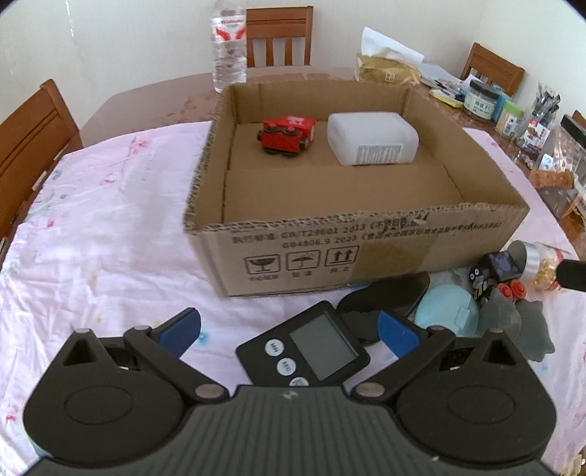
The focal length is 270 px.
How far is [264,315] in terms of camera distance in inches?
7.38

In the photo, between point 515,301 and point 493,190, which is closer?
point 515,301

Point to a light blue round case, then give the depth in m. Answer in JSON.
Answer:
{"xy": [449, 311], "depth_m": 0.165}

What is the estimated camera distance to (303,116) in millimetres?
332

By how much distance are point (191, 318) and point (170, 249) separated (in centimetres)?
11.0

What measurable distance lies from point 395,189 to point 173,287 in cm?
21.7

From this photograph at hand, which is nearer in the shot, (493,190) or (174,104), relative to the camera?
(493,190)

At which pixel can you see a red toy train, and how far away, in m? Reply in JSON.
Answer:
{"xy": [288, 136], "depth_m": 0.260}

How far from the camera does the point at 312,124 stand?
0.905ft

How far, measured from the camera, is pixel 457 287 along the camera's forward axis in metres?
0.179

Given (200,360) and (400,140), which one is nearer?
(200,360)

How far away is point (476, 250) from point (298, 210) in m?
0.155

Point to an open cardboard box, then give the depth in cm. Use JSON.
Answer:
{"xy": [366, 253], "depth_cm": 16.6}

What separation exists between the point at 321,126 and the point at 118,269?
0.289 meters

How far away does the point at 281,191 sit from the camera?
24.0cm

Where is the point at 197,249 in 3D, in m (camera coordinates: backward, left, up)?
(-0.143, 0.050, -0.002)

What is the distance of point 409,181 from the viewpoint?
0.253 m

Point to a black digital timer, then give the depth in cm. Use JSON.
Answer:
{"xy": [304, 352], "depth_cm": 15.4}

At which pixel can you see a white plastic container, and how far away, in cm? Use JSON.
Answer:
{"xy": [372, 138], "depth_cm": 24.4}

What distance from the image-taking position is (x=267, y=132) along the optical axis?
0.865 ft

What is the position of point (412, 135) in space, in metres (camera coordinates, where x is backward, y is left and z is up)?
(-0.246, -0.128, 0.115)

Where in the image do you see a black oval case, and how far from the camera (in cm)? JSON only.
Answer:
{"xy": [385, 297], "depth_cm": 18.5}

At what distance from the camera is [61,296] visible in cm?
18.1
